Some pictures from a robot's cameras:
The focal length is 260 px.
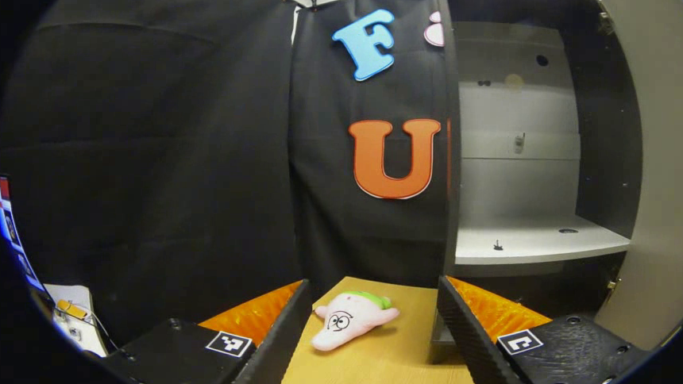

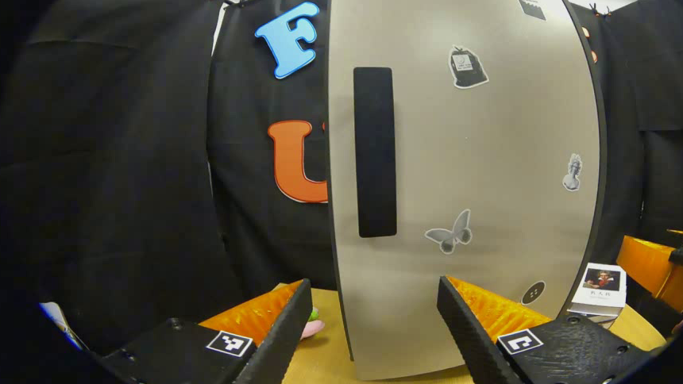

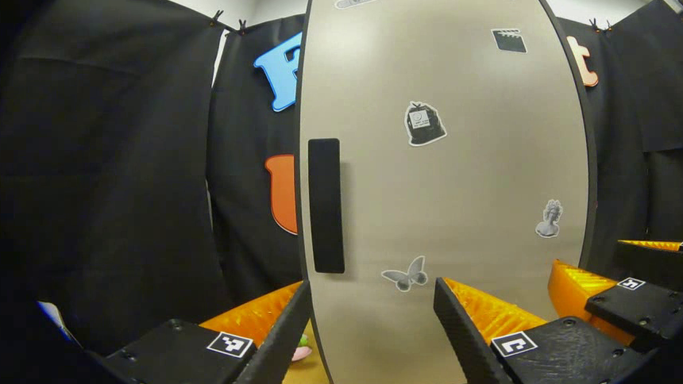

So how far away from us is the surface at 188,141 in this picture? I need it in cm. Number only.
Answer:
73.6
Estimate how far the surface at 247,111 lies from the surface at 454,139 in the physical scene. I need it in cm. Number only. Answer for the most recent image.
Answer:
77.9
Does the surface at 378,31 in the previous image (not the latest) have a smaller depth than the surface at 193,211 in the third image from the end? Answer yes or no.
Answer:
Yes.
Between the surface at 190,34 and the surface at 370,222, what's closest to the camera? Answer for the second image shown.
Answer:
surface at 370,222
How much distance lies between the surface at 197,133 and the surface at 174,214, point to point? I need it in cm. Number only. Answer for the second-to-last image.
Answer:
30.2
